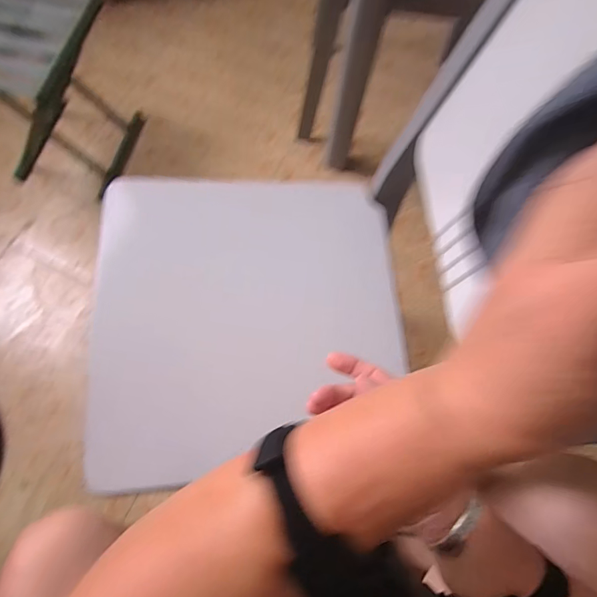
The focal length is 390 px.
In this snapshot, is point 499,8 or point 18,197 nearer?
point 499,8

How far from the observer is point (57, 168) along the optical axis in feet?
3.409

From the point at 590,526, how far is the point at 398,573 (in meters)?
0.211

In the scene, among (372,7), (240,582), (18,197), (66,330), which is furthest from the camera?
(18,197)

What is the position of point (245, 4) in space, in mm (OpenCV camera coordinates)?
(-171, -878, 1304)

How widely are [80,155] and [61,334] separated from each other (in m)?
0.484

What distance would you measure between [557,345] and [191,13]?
4.892ft

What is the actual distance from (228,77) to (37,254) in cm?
73.5

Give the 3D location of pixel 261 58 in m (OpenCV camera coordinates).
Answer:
(-0.117, -0.686, 1.234)

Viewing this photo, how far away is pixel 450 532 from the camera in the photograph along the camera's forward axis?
0.916 feet

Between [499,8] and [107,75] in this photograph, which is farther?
[107,75]

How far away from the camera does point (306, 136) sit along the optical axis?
1099 mm

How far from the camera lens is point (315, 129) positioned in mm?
1067

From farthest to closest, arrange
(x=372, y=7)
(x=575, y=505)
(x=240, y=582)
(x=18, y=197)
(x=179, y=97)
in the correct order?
1. (x=179, y=97)
2. (x=18, y=197)
3. (x=372, y=7)
4. (x=575, y=505)
5. (x=240, y=582)

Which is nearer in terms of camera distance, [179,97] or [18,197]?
[18,197]

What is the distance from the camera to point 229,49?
1.246 metres

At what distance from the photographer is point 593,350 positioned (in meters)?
0.152

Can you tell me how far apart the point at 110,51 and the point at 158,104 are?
0.680 feet

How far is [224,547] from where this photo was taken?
7.01 inches

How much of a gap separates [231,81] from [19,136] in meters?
0.616

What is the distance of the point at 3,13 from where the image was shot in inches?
33.21

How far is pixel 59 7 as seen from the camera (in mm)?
916

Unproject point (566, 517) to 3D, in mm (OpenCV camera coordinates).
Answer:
(232, 193, 331)
